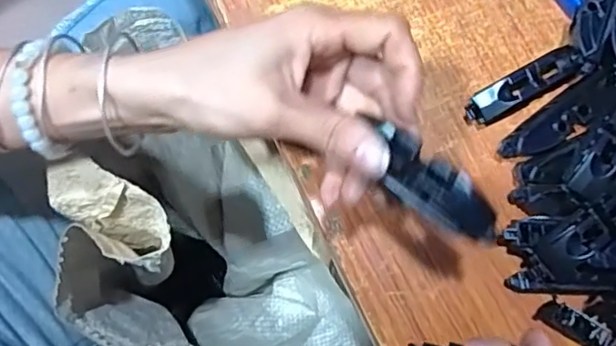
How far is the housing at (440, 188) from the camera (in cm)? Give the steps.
Endpoints: (369, 123), (496, 216)
Actual size ≈ 6.5 cm
Size in the image = √((496 − 369)² + (216 − 123)²) = 157 px
Focal length ≈ 570 px
Depth = focal length × actual size ÷ size in the image = 570 × 6.5 ÷ 157 = 23.6 cm
